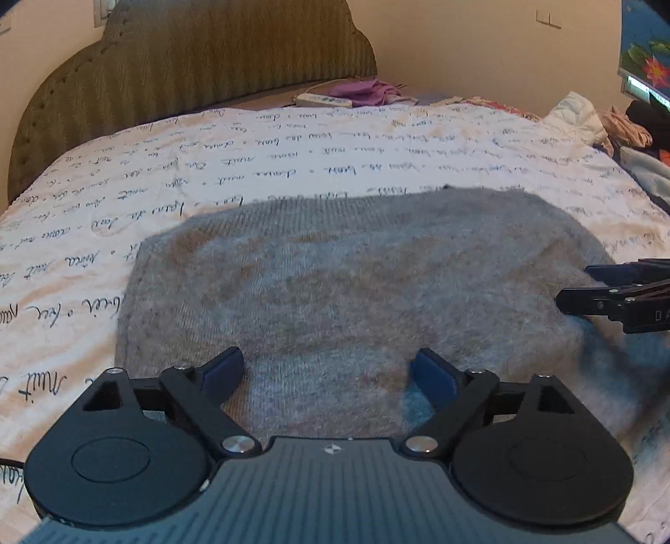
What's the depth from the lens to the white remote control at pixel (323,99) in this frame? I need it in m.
0.822 m
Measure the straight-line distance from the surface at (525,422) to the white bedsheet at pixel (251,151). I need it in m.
0.429 m
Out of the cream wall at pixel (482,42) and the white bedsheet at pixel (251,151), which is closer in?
the white bedsheet
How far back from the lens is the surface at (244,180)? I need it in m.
0.326 m
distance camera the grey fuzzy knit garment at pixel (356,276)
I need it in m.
0.202 m
